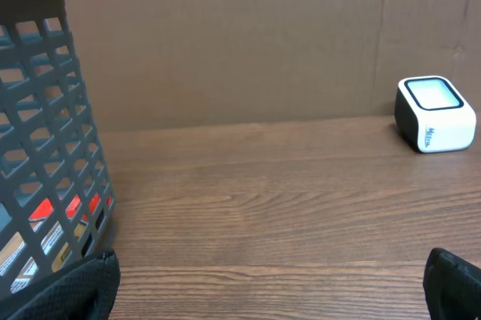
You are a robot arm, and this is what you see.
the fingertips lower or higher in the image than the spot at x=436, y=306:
higher
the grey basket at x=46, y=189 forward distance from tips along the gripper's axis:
108 millimeters
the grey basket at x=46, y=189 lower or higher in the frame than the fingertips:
higher
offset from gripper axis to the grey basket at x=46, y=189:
160 millimeters left / 38 millimeters down
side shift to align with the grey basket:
160 millimeters left
